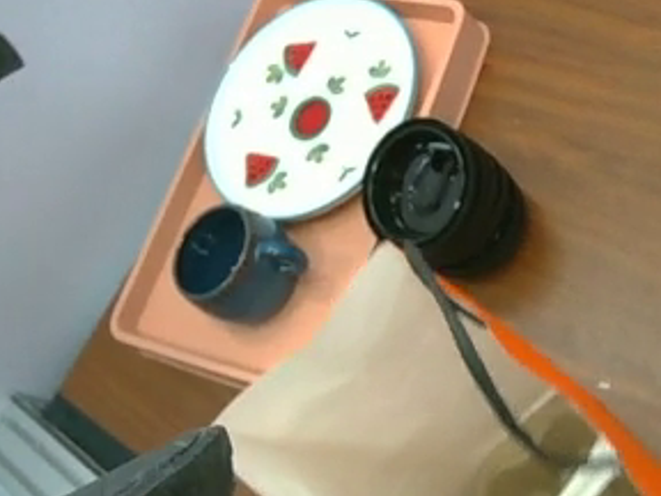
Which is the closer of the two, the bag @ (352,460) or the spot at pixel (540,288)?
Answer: The bag @ (352,460)
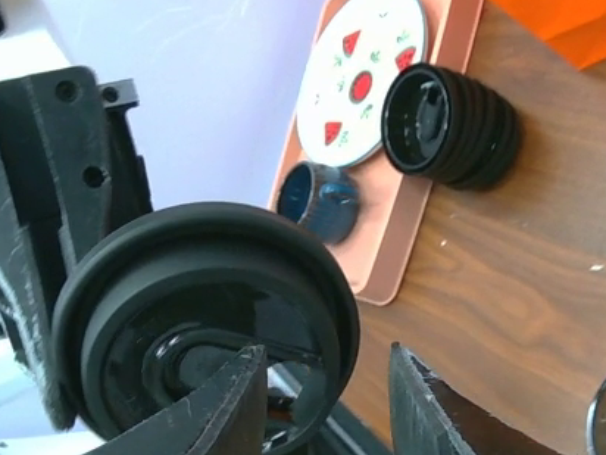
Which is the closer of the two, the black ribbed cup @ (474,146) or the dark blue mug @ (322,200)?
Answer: The black ribbed cup
